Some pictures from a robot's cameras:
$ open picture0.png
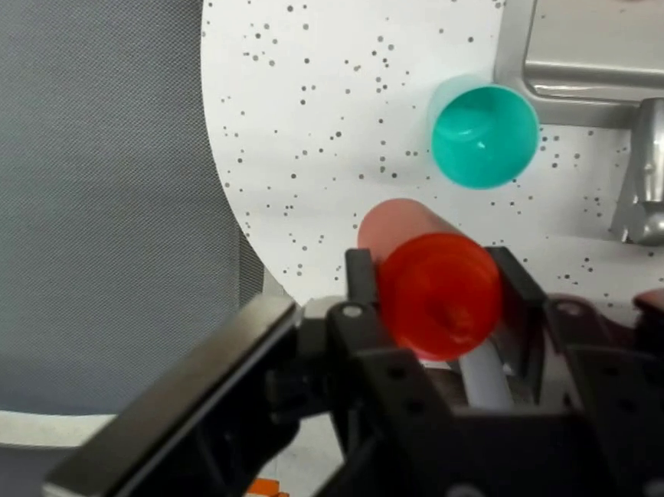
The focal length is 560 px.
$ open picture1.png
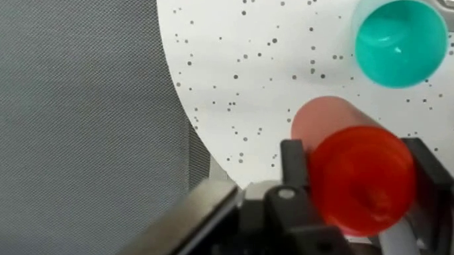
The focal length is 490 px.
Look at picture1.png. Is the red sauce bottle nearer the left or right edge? right
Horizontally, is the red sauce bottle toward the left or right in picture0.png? right
